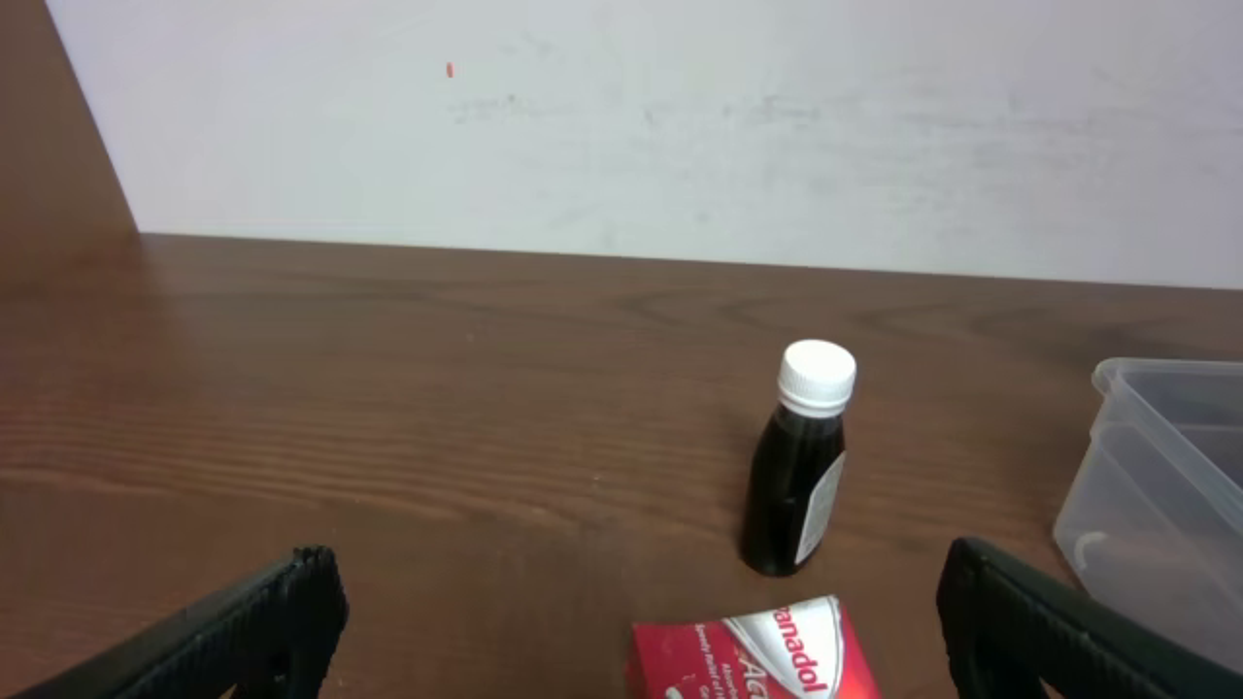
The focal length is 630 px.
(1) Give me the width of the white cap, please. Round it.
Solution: About 3 centimetres
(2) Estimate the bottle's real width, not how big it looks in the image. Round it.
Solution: About 4 centimetres
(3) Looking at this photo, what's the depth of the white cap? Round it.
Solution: About 26 centimetres
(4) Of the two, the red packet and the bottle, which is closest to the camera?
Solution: The red packet
